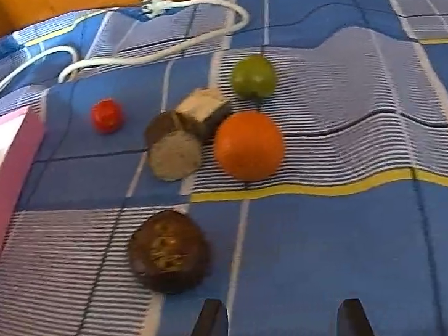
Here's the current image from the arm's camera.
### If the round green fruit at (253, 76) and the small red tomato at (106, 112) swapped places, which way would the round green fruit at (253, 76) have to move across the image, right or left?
left

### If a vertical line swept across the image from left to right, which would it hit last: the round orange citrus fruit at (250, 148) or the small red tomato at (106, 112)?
the round orange citrus fruit

